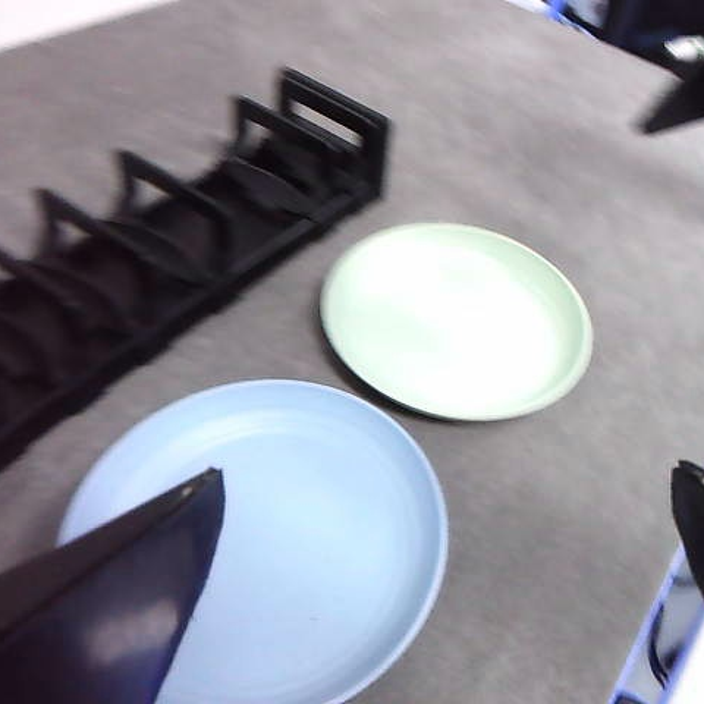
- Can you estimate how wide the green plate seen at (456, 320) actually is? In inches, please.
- about 8.2 in
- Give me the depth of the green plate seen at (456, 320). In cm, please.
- about 51.9 cm
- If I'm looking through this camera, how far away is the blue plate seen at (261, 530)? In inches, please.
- about 15.1 in
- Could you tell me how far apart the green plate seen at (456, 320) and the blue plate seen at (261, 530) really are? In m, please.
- about 0.218 m
